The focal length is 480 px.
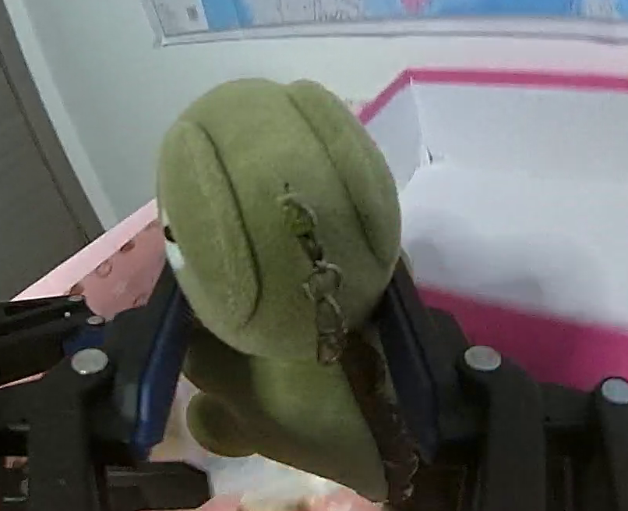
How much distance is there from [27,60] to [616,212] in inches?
58.66

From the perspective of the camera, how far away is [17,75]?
3.821ft

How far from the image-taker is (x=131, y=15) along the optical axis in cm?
75.3

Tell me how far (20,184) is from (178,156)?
1492 millimetres

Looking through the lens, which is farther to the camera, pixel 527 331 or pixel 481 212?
pixel 481 212

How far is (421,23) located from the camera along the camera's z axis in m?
0.430

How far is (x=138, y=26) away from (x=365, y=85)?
49.8 cm

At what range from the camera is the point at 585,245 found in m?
0.339

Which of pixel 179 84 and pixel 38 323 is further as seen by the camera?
pixel 179 84

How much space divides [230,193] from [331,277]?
2.4 cm

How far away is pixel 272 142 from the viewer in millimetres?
86

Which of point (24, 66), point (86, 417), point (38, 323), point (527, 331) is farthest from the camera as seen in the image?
point (24, 66)

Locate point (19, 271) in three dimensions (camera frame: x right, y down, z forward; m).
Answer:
(-0.939, 0.095, 1.353)

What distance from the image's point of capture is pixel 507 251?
36.6 cm

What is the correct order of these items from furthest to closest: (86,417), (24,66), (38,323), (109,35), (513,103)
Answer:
(24,66)
(109,35)
(513,103)
(38,323)
(86,417)

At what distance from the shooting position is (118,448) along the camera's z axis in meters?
0.069

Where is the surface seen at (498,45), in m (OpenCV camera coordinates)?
(0.176, -0.187, 0.395)

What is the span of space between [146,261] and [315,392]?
0.411 metres

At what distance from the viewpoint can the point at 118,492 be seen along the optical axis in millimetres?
111

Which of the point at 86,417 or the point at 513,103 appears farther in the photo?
the point at 513,103

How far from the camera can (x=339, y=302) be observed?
3.62 inches

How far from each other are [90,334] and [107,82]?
0.998m

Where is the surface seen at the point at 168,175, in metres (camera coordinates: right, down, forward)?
(-0.028, -0.015, 0.090)
